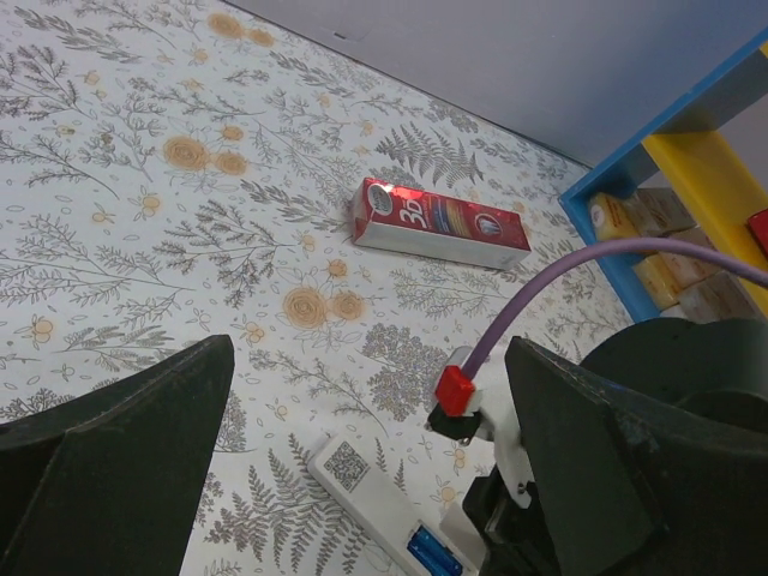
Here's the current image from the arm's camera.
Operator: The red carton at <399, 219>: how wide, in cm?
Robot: Around 6.5cm
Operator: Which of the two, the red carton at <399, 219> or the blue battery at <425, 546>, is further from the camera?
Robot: The red carton
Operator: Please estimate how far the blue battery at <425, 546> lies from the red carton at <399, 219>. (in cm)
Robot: Around 28.4cm
